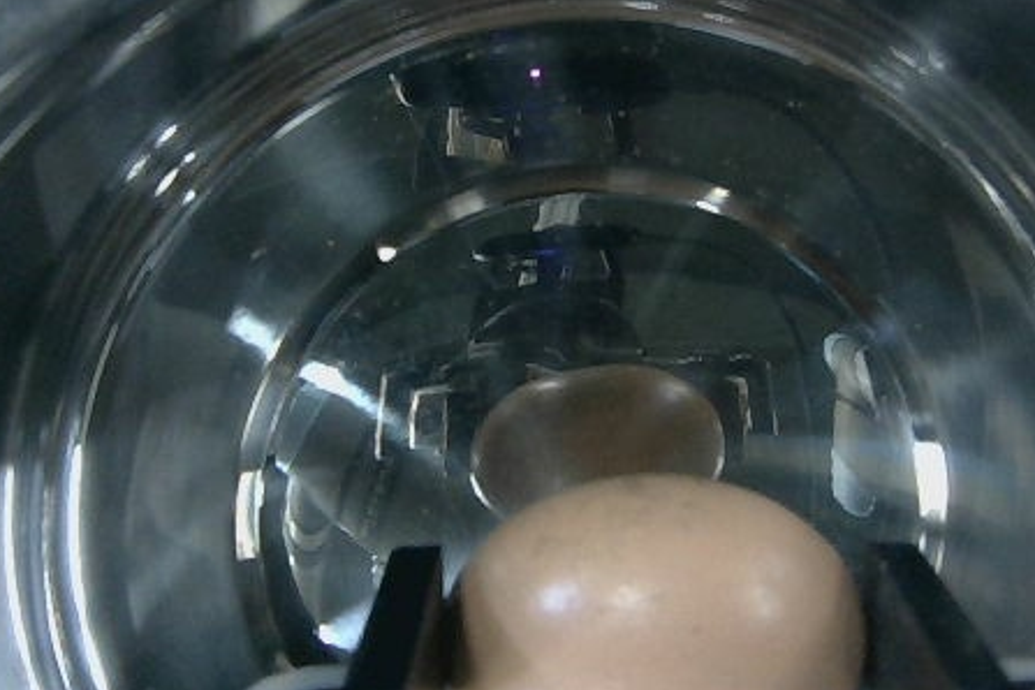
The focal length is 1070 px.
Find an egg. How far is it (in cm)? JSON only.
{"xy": [658, 619], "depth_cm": 13.9}
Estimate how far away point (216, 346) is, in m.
0.19
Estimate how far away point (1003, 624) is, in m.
0.19
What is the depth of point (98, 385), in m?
0.18
